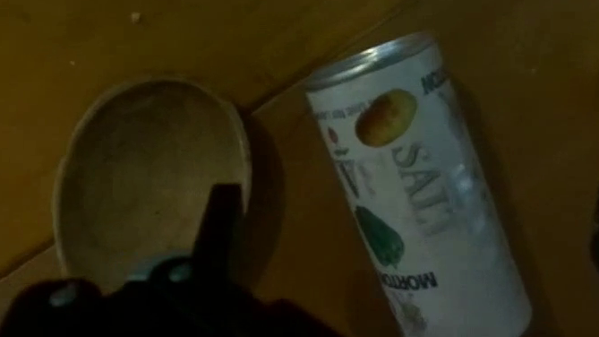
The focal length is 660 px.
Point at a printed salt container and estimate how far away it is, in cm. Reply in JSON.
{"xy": [430, 192], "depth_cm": 17.4}
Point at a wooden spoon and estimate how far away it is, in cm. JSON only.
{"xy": [142, 172], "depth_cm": 19.1}
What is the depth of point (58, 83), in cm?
19.0
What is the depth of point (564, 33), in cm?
22.1
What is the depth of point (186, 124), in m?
0.19
